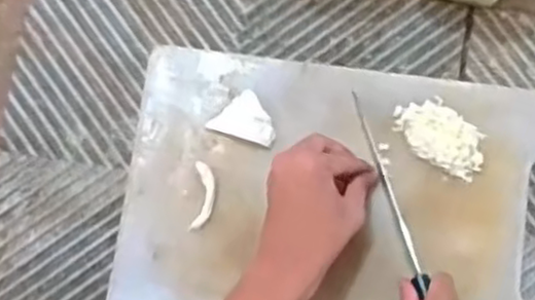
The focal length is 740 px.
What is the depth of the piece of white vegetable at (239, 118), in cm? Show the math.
Opposite edges: (205, 123), (272, 144)
True span: about 6.1 cm
Span in pixels = sqrt((272 - 205)^2 + (144 - 123)^2) = 70 px
Depth = focal length * true span / span in pixels = 740 * 6.1 / 70 = 64.5 cm
